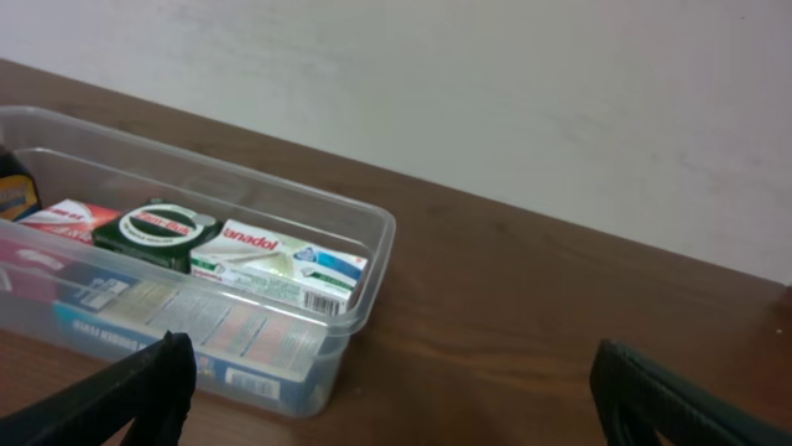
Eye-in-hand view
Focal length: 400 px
Relative to the jaws, the side-to-side position of the bottle at 20,203 is 27.7 cm to the left.
From the fingertips, the distance to the container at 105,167 comes to 33.4 cm.
The approach depth from the fingertips to the bottle at 20,203 is about 19.9 cm.
